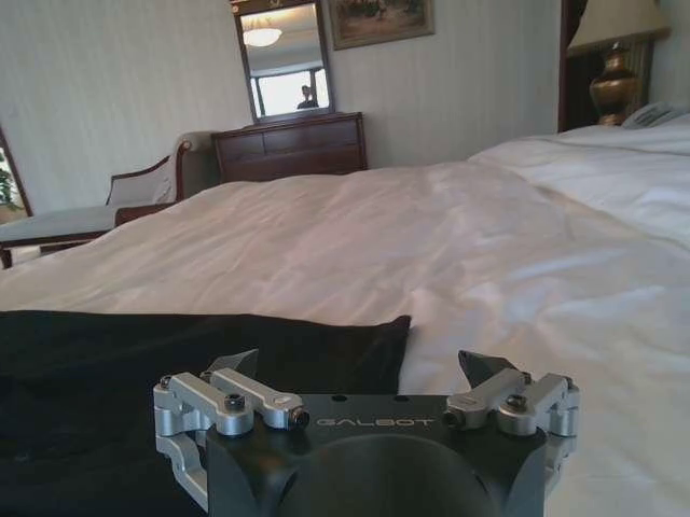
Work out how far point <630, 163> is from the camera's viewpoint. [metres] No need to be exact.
Close to 0.7 m.
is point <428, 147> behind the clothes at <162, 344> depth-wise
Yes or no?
yes
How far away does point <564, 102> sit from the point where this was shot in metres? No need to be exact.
The camera is 3.2 m from point <564, 102>.
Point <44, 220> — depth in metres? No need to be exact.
Looks like 3.5 m.
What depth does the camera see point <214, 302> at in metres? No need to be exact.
Approximately 0.5 m.
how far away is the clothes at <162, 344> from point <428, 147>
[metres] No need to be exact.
It comes to 3.4 m.
